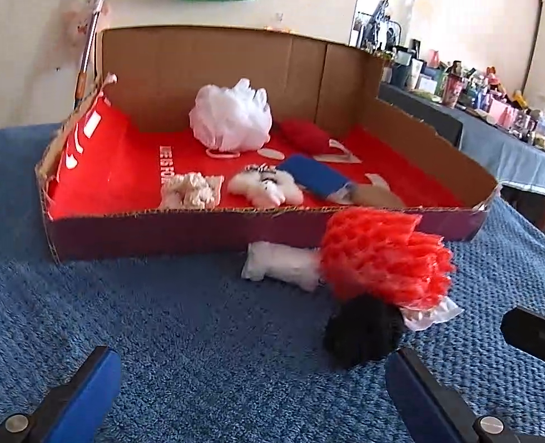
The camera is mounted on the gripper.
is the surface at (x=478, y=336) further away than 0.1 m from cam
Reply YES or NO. YES.
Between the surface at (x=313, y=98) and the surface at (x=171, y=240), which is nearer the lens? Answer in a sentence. Of the surface at (x=313, y=98) and the surface at (x=171, y=240), the one nearer the lens is the surface at (x=171, y=240).
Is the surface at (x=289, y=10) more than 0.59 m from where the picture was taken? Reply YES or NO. YES.
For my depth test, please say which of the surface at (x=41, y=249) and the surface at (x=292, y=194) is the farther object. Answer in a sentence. Of the surface at (x=41, y=249) and the surface at (x=292, y=194), the one farther from the camera is the surface at (x=292, y=194).
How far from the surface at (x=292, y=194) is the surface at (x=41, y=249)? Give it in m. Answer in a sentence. From the surface at (x=41, y=249) to the surface at (x=292, y=194) it is 0.198 m.
